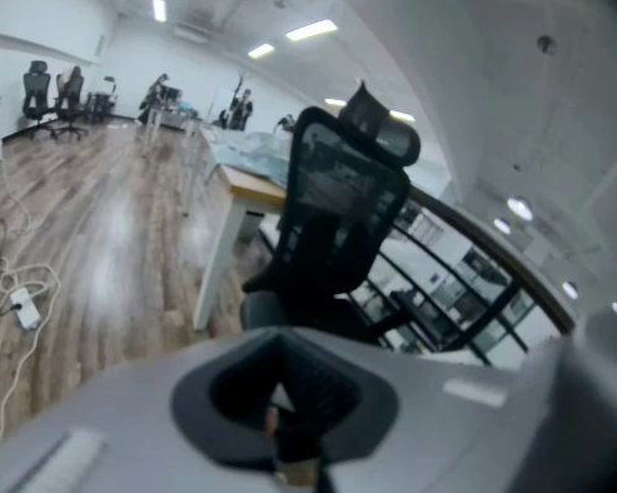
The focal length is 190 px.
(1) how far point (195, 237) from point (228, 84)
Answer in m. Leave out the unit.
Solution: 4.95
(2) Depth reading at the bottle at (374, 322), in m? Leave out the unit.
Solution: not visible
